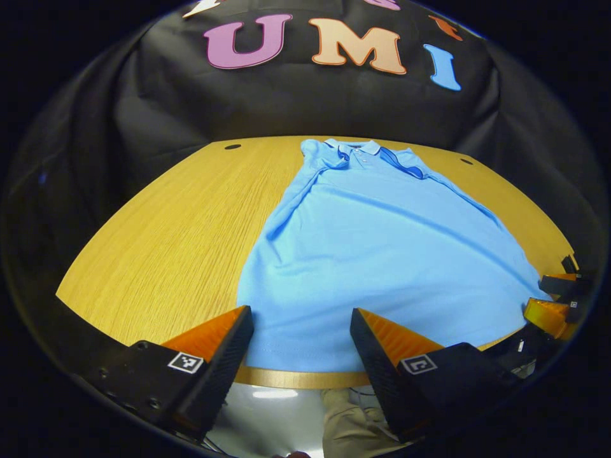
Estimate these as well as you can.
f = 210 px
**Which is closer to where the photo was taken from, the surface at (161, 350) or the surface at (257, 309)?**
the surface at (161, 350)

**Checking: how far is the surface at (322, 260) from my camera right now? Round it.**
20 centimetres

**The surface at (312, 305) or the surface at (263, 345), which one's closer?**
the surface at (263, 345)

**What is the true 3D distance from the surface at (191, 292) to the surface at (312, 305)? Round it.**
12 centimetres

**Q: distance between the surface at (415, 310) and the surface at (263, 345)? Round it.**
13 centimetres

